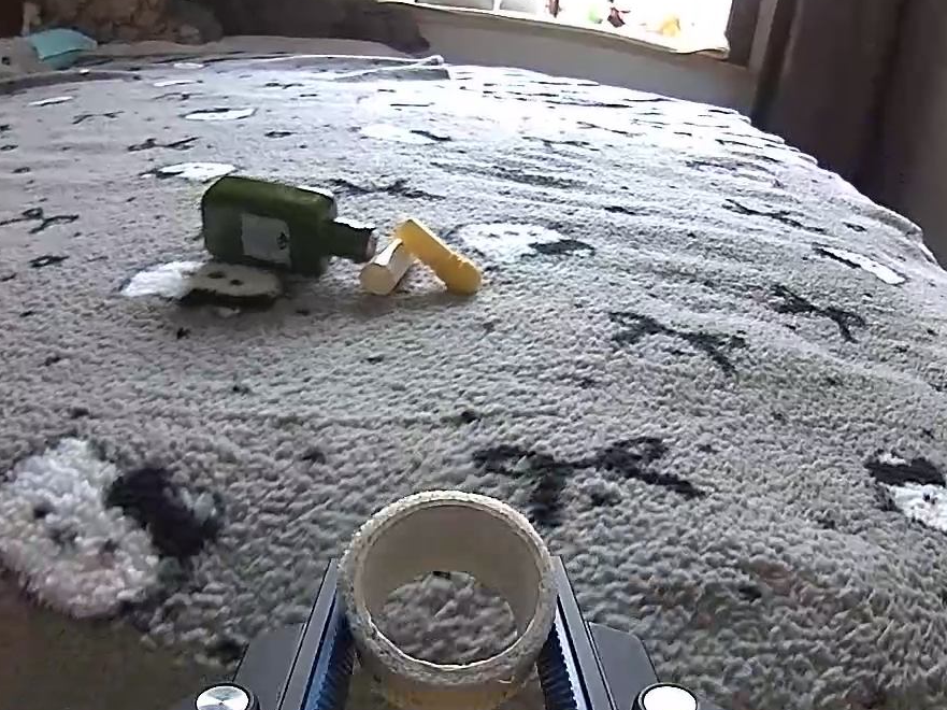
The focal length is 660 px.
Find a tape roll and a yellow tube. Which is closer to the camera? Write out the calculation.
Tape roll: at (484, 538), depth: about 11.1 cm
Yellow tube: at (460, 275), depth: about 37.2 cm
Comparison: 11.1 < 37.2
Closer to the camera: tape roll
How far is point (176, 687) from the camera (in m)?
0.18
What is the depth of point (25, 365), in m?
0.28
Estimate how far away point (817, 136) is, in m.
1.43
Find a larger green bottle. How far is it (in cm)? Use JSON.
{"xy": [287, 227], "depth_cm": 36.0}
